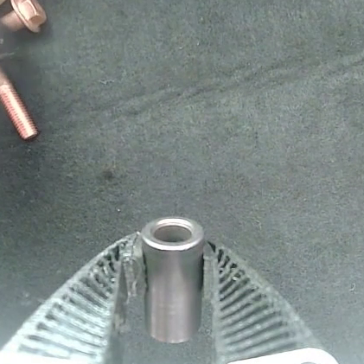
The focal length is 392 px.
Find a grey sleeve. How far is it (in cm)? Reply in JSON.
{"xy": [170, 281], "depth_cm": 11.8}
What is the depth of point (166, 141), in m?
0.216
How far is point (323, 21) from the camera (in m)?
0.206
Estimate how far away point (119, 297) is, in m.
0.101
